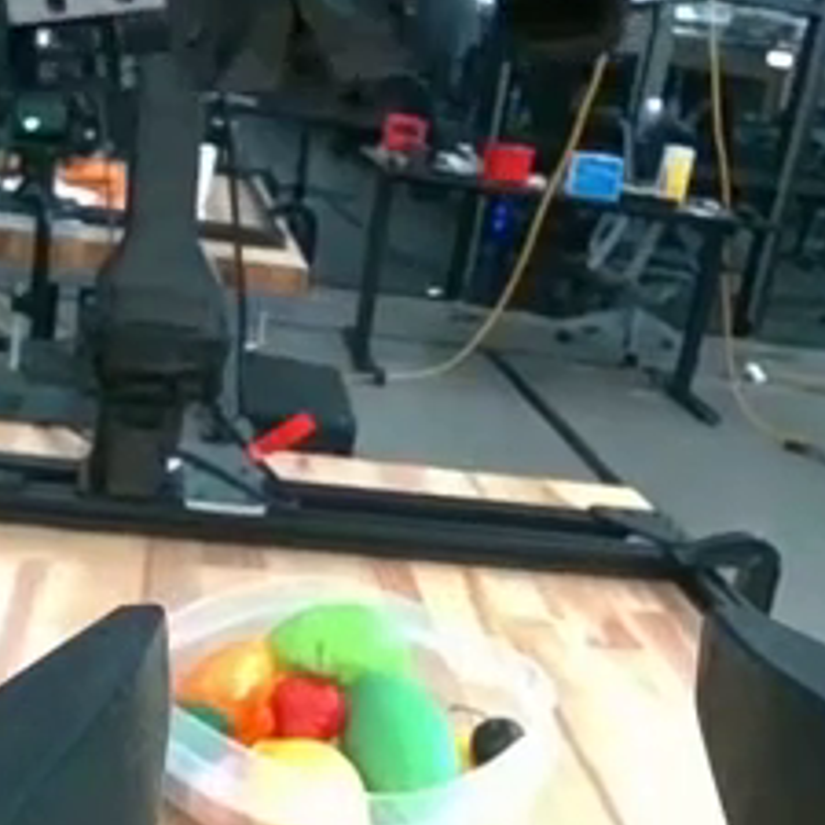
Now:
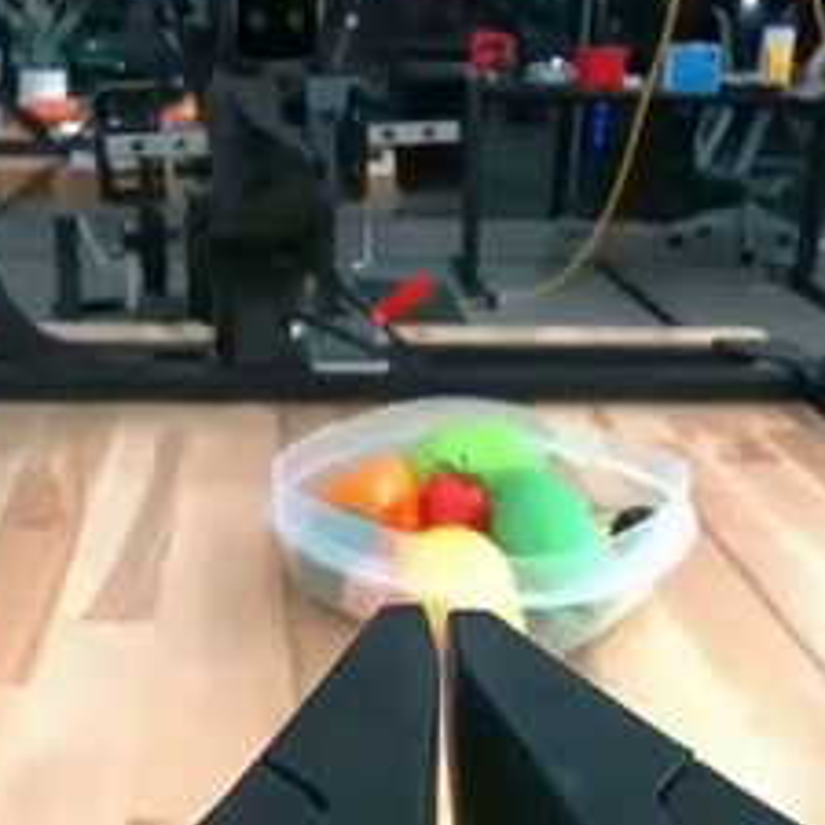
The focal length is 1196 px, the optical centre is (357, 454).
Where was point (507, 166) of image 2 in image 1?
[408, 243]
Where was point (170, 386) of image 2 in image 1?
[34, 509]
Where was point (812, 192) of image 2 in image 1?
[696, 304]
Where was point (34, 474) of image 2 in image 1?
out of view
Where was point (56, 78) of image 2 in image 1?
out of view
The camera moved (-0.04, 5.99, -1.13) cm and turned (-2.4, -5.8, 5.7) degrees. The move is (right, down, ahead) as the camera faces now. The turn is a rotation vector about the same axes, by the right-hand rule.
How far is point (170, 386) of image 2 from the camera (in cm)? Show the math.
Same point in image 1: (34, 509)
Lens distortion: small
Corrected for the turn = (34, 509) rotated by (2.4, 5.8, -5.7) degrees = (165, 483)
Shift in y = 483 - 386 = 97 px
Pixels from centre = 483 - 454 = 29 px
Depth = (focal length × move down - pixels from centre × move ahead) / shift = (1196 × 5.99 - 29 × (-1.13)) / 97 = (7164.04 - (-32.77)) / 97 = 7196.81 / 97 = 74.2 cm
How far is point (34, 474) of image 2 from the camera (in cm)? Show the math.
Same point in image 1: out of view, so can't triangulate
Depth ≈ 63.6 cm
